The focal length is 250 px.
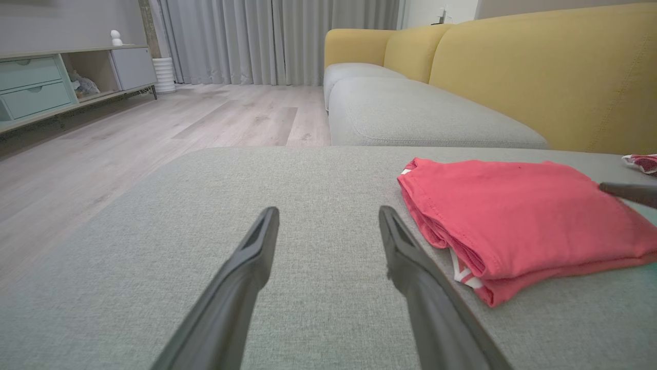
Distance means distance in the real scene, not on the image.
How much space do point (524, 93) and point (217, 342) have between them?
3.487ft

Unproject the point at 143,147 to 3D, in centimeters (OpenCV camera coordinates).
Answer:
(-105.9, -27.6, 141.1)

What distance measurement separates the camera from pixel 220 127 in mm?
1756

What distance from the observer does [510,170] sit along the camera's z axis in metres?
0.264

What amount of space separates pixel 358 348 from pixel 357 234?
3.94 inches

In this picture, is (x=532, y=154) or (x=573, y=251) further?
(x=532, y=154)

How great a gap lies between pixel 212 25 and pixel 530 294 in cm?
401.1

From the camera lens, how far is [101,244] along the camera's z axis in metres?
0.236

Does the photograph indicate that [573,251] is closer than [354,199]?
Yes

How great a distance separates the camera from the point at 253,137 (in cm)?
159.2

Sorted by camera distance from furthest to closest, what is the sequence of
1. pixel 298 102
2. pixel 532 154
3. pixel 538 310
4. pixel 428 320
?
1. pixel 298 102
2. pixel 532 154
3. pixel 538 310
4. pixel 428 320

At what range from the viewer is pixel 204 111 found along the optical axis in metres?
2.113

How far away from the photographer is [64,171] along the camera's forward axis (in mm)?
1132

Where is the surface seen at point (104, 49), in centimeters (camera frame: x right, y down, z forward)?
(-171.4, -112.4, 183.0)

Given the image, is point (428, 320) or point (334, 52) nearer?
point (428, 320)

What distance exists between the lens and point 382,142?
0.620 metres

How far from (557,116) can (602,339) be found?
76.3 cm

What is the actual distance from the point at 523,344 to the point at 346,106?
0.874 meters

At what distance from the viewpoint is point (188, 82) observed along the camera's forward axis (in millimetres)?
3403

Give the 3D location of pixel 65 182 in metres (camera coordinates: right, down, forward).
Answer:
(-1.157, -0.060, 1.051)

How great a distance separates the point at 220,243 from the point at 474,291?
0.213 m

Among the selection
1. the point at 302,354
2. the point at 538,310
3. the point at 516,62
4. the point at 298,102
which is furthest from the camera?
the point at 298,102

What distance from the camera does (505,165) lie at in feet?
0.897
